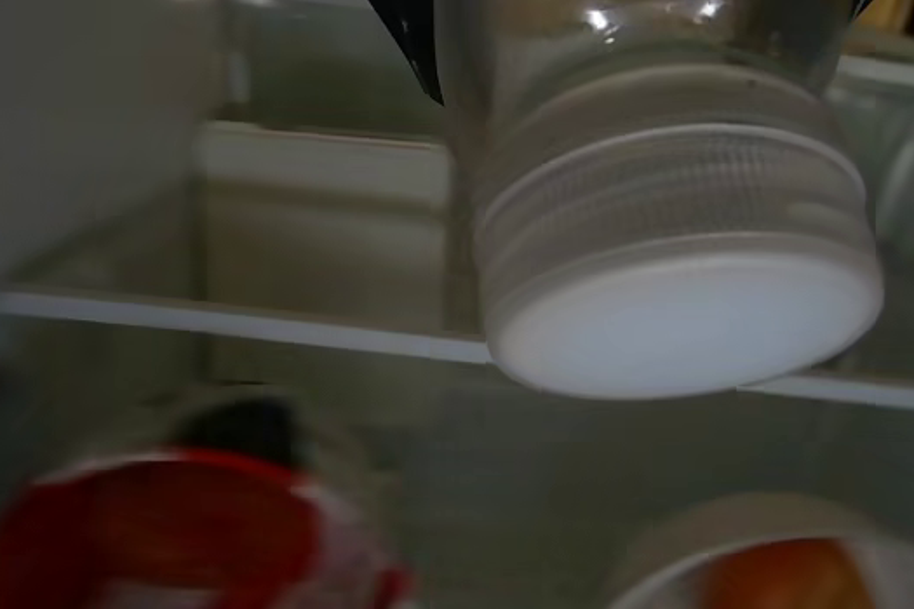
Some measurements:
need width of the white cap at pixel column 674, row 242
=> 0.038 m
